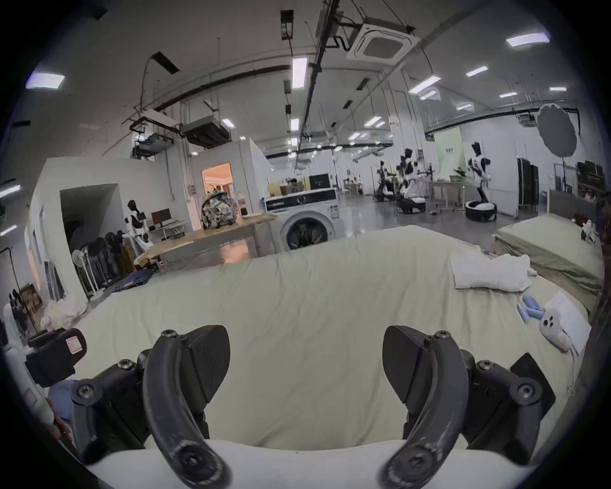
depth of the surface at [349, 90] approx. 580.0 centimetres
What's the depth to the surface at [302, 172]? approx. 745.0 centimetres
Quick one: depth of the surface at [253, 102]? approx. 560.0 centimetres
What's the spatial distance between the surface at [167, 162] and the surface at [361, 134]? approx. 780.2 centimetres
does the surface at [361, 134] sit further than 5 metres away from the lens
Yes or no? yes
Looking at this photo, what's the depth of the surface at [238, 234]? approx. 120.0 centimetres
